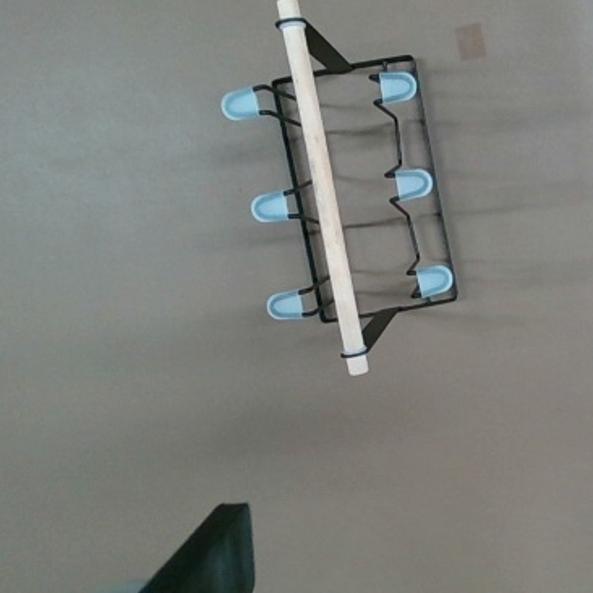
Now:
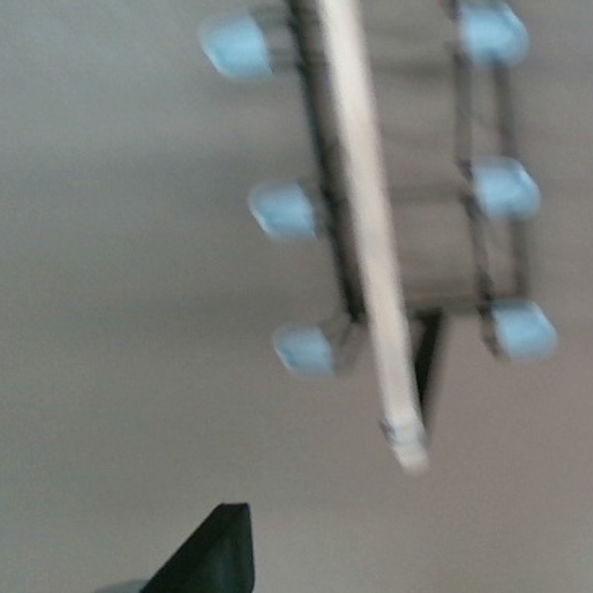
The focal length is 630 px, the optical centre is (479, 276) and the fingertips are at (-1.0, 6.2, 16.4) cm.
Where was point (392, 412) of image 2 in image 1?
[347, 344]
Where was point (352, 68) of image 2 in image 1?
[313, 120]
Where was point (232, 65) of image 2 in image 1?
[230, 127]
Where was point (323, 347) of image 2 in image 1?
[297, 306]
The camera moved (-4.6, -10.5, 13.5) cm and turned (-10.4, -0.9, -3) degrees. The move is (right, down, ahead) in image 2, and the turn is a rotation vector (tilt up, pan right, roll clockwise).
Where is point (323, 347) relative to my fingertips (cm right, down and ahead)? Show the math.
Same point in image 1: (297, 306)
Lens distortion: small
Corrected for the turn = (297, 306) rotated by (10.4, 0.9, 3) degrees = (308, 182)
Shift in y = 182 − 347 = -165 px
Pixels from centre = 182 − 276 = -94 px
Depth = (focal length × move down − pixels from centre × move ahead) / shift = (630 × (-10.5) − (-94) × 13.5) / (-165) = (-6615 − (-1269)) / (-165) = -5346 / (-165) = 32.4 cm
Right of the camera = (x − centre x) × depth / focal length = (323 − 479) × 32.4 / 630 = -8.0 cm
Down from the camera = (y − centre y) × depth / focal length = (347 − 276) × 32.4 / 630 = 3.7 cm
Offset = (right, down, depth) − fingertips = (-8.0, 3.7, 32.4) − (-1.0, 6.2, 16.4) = (-7.0, -2.5, 16.0) cm
Between the fingers? no
